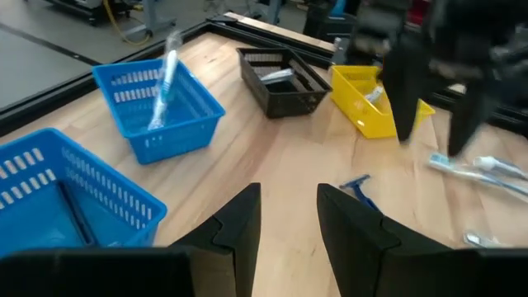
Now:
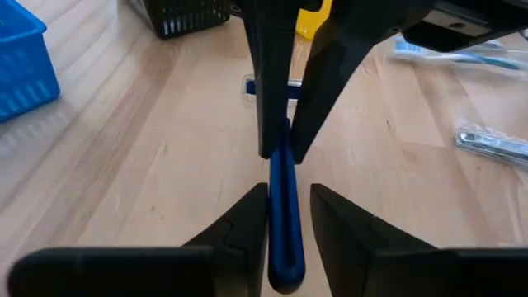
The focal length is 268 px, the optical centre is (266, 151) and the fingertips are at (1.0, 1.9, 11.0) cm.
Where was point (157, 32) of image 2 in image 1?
[267, 113]
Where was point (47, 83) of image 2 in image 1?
[207, 139]
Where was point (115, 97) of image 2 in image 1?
[238, 154]
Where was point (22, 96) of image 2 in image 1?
[190, 144]
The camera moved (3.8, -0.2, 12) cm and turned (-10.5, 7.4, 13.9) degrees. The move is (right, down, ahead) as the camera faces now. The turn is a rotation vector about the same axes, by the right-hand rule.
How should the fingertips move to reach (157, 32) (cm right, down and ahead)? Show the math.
Same point in image 1: (267, 113)
Lens distortion: small
Corrected for the turn = (267, 113) rotated by (10.5, -7.4, -13.9) degrees = (216, 66)
Parallax in x = 216 − 157 = 59 px
Pixels from centre = 216 − 266 = -50 px
Depth = (focal length × move right − pixels from centre × move ahead) ÷ parallax = (268 × 3.8 − (-50) × 12) ÷ 59 = (1018.4 − (-600)) ÷ 59 = 1618.4 ÷ 59 = 27.4 cm
Right of the camera = (x − centre x) × depth ÷ focal length = (157 − 266) × 27.4 ÷ 268 = -11.1 cm
Down from the camera = (y − centre y) × depth ÷ focal length = (32 − 151) × 27.4 ÷ 268 = -12.2 cm
From the fingertips = (right, down, depth) − fingertips = (-11.1, -12.2, 27.4) − (1.0, 1.9, 11.0) = (-12.1, -14.1, 16.4) cm
Would closing now pinch that exact spot? no
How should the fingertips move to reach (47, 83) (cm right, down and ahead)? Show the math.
Same point in image 1: (207, 139)
Lens distortion: small
Corrected for the turn = (207, 139) rotated by (10.5, -7.4, -13.9) degrees = (161, 108)
Parallax in x = 161 − 47 = 114 px
Pixels from centre = 161 − 266 = -105 px
Depth = (focal length × move right − pixels from centre × move ahead) ÷ parallax = (268 × 3.8 − (-105) × 12) ÷ 114 = (1018.4 − (-1260)) ÷ 114 = 2278.4 ÷ 114 = 20.0 cm
Right of the camera ≈ -16.6 cm
Down from the camera ≈ -5.1 cm
From the fingertips = (right, down, depth) − fingertips = (-16.6, -5.1, 20.0) − (1.0, 1.9, 11.0) = (-17.6, -7.0, 9.0) cm
Would closing now pinch that exact spot? no
